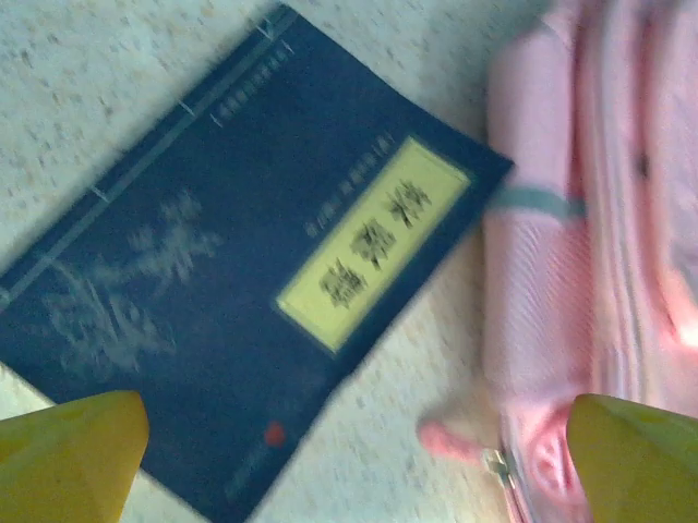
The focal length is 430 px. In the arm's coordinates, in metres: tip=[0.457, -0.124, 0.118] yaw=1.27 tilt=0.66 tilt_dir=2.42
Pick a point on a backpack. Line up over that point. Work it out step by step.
Backpack: at (589, 218)
Where the gripper would land: (294, 368)
Offset right in the image ≈ 0.124 m
Offset up in the image ≈ 0.065 m
Image right, in the arm's axes = (cos(yaw), sin(yaw)) = (cos(1.27), sin(1.27)) = (0.296, 0.955)
Image up, in the arm's axes = (-sin(yaw), cos(yaw)) = (-0.955, 0.296)
Move = offset right × image right + offset up × image up = 0.124 × (0.296, 0.955) + 0.065 × (-0.955, 0.296) = (-0.025, 0.138) m
Target = tip + move = (0.457, -0.124) + (-0.025, 0.138) = (0.432, 0.014) m
Distance to move = √((-0.025)² + 0.138²) = 0.140 m
Lined up to begin with (within 0.02 m)? 0.140 ≥ 0.02, so no
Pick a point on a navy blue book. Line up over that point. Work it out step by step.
Navy blue book: at (219, 295)
Where the gripper would land: (294, 368)
Offset right in the image ≈ -0.030 m
Offset up in the image ≈ 0.029 m
Image right, in the arm's axes = (cos(yaw), sin(yaw)) = (cos(1.27), sin(1.27)) = (0.296, 0.955)
Image up, in the arm's axes = (-sin(yaw), cos(yaw)) = (-0.955, 0.296)
Move = offset right × image right + offset up × image up = -0.030 × (0.296, 0.955) + 0.029 × (-0.955, 0.296) = (-0.037, -0.020) m
Target = tip + move = (0.457, -0.124) + (-0.037, -0.020) = (0.420, -0.144) m
Distance to move = √((-0.037)² + (-0.020)²) = 0.042 m
Lined up to begin with (within 0.02 m)? 0.042 ≥ 0.02, so no
